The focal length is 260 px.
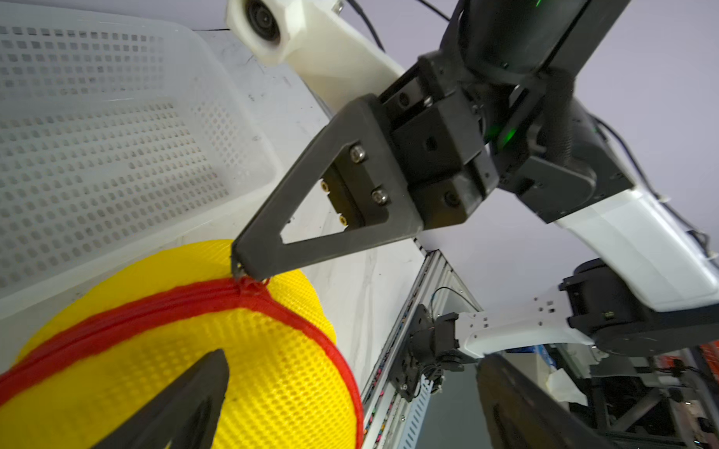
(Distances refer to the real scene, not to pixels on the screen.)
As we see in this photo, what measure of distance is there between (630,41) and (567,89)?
46.4 cm

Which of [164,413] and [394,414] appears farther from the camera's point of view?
[394,414]

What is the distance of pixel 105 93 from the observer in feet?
1.186

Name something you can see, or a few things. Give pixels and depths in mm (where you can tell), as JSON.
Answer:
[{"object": "laundry bag", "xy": [192, 353]}, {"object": "white perforated basket", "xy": [91, 130], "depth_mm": 347}]

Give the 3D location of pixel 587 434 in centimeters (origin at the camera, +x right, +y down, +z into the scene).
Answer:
(5.5, 4.7, 6.4)

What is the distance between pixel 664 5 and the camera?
387 mm

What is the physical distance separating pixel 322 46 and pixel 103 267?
0.274 metres

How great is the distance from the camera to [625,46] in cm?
42.5

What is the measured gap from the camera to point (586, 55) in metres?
0.141

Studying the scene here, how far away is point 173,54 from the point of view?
38.6cm

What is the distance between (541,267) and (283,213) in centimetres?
77.3

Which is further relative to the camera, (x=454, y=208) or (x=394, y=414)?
(x=394, y=414)

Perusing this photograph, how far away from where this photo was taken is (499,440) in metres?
0.090

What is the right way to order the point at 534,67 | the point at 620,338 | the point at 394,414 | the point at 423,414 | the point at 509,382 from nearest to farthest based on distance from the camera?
the point at 509,382, the point at 534,67, the point at 620,338, the point at 394,414, the point at 423,414

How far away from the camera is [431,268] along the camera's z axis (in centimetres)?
75.4

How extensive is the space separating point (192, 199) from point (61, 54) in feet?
0.673

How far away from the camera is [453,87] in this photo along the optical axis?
11.1 cm

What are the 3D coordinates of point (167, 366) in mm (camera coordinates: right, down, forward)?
(-74, 51, 101)
